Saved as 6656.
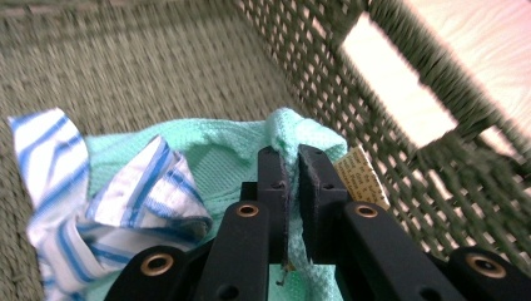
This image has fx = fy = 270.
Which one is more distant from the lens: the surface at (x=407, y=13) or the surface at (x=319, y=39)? The surface at (x=319, y=39) is further.
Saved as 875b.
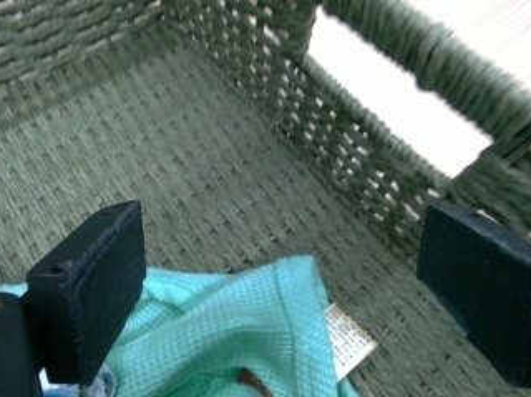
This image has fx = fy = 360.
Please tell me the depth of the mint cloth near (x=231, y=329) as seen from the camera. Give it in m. 0.146 m, roughly.
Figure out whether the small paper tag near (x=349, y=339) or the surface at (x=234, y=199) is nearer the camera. It looks like the small paper tag near (x=349, y=339) is nearer.
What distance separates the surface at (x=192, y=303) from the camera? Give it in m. It's 0.167 m away.
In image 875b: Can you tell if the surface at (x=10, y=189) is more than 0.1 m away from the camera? yes
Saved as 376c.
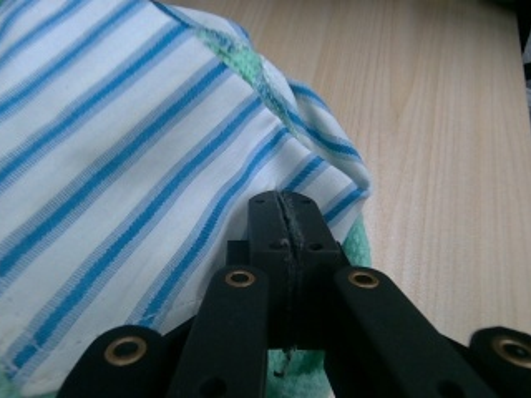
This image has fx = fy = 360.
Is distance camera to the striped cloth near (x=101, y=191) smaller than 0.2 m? yes
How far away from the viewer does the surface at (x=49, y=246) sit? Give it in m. About 0.082 m from the camera.
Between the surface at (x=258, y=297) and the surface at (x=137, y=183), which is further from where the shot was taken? My answer is the surface at (x=137, y=183).
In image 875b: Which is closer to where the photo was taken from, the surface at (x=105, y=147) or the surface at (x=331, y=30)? The surface at (x=105, y=147).
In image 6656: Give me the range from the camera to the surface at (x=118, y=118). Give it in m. Depth: 0.192 m.
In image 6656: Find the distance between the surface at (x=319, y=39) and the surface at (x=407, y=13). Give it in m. 0.070 m or so.
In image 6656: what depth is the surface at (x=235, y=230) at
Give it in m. It's roughly 0.064 m from the lens.
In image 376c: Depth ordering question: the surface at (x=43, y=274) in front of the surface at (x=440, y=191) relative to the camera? yes
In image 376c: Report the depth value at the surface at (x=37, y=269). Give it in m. Its depth is about 0.081 m.
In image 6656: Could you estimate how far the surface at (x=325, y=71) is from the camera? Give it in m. About 0.197 m from the camera.
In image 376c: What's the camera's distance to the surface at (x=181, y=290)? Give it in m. It's about 0.087 m away.
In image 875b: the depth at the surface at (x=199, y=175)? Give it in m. Its depth is about 0.211 m.
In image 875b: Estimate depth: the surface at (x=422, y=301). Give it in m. Its depth is about 0.184 m.
